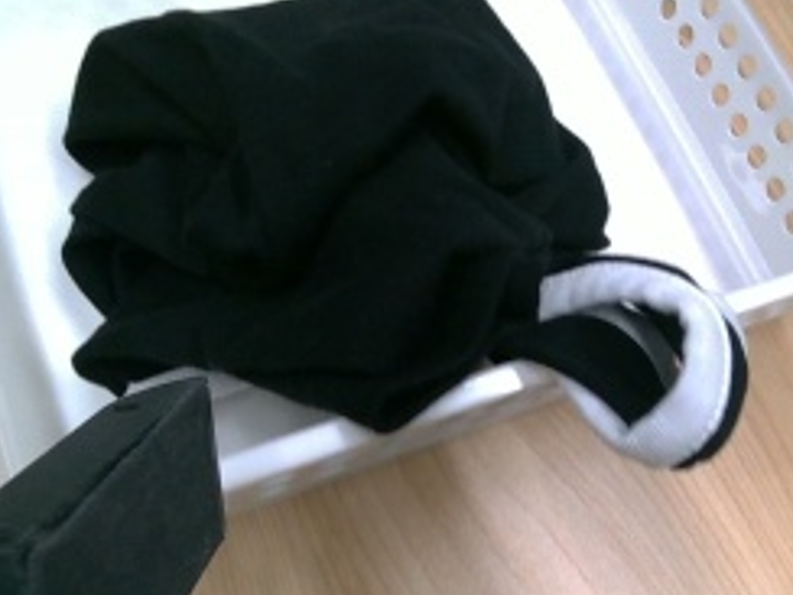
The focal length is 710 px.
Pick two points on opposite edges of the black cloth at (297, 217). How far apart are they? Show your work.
Physical size ≈ 15.1 cm
Edge pixels: (64, 256), (597, 169)
Size in the image = √((597 − 64)² + (256 − 169)²) = 540 px
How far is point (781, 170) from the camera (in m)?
0.264
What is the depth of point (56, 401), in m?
0.186
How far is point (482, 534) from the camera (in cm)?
20.9
